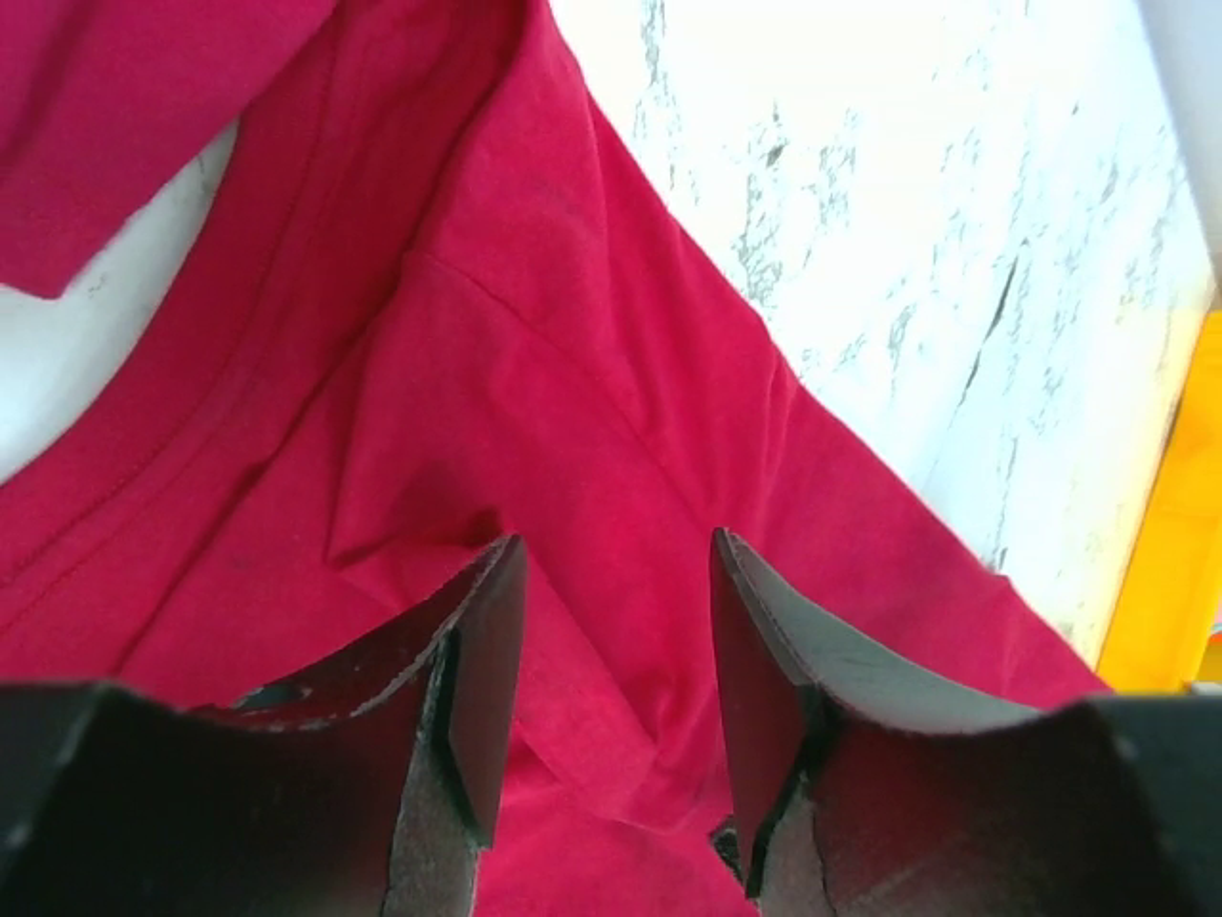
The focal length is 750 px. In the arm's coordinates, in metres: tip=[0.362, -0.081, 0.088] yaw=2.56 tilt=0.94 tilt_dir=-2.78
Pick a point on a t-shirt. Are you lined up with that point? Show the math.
T-shirt: pixel (440, 333)
Where the gripper would land if lowered vertically: (461, 501)
Offset right in the image ≈ -0.007 m
Offset up in the image ≈ 0.044 m
Image right, in the arm's axes = (cos(yaw), sin(yaw)) = (cos(2.56), sin(2.56)) = (-0.836, 0.549)
Image up, in the arm's axes = (-sin(yaw), cos(yaw)) = (-0.549, -0.836)
Move = offset right * image right + offset up * image up = -0.007 * (-0.836, 0.549) + 0.044 * (-0.549, -0.836) = (-0.018, -0.041) m
Goal = tip + move = (0.362, -0.081) + (-0.018, -0.041) = (0.344, -0.122) m
Length of the move = sqrt((-0.018)^2 + (-0.041)^2) = 0.045 m
Lined up (within 0.02 m)? 0.045 >= 0.02, so no
